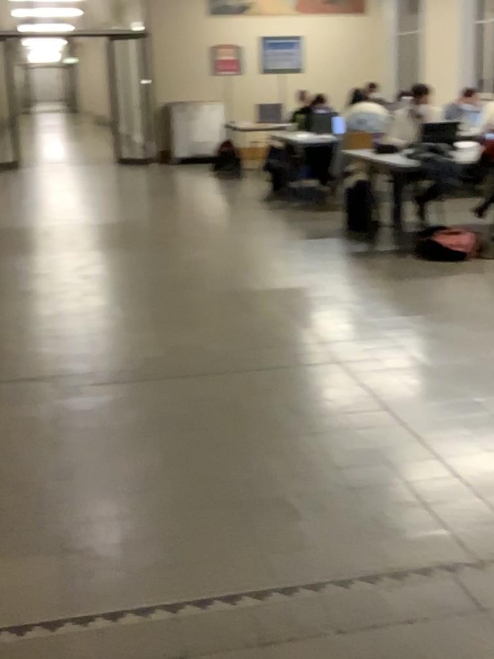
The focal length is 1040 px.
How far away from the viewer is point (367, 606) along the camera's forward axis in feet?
9.24

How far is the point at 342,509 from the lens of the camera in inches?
136

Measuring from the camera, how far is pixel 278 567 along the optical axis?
306 cm

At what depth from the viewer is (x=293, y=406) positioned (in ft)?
14.8

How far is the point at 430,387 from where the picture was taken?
4.70 metres

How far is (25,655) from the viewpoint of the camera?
264 cm

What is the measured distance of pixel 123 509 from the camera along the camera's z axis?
3.50 meters

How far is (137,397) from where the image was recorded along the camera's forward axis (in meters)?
4.66

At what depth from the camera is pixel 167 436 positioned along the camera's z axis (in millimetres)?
4166
